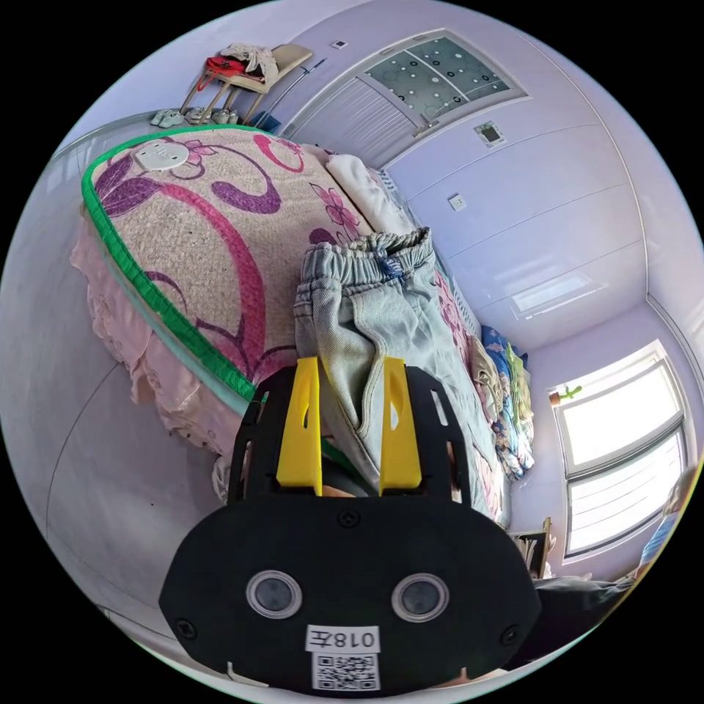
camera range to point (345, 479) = 0.255 metres
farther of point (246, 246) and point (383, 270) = point (383, 270)
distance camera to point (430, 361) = 0.382 metres
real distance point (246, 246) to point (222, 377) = 0.140 metres
